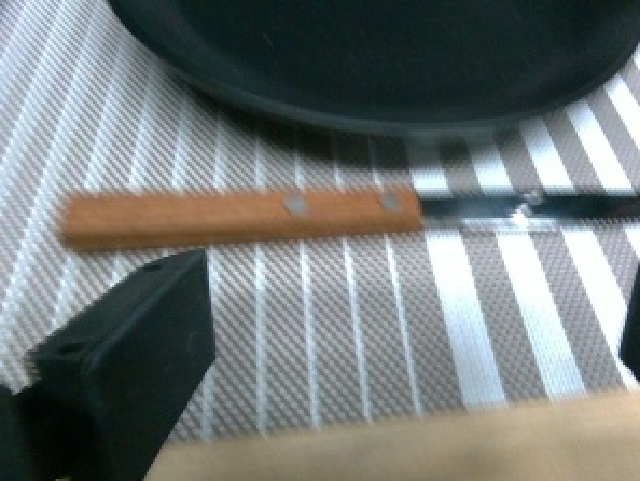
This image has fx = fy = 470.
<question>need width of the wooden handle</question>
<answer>1.3 cm.</answer>
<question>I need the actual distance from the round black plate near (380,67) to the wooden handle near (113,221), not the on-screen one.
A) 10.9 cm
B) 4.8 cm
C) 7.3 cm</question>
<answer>A</answer>
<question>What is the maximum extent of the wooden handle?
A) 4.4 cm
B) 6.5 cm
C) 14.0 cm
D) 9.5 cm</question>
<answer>D</answer>
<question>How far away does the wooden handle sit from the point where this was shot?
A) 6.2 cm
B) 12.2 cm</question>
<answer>B</answer>
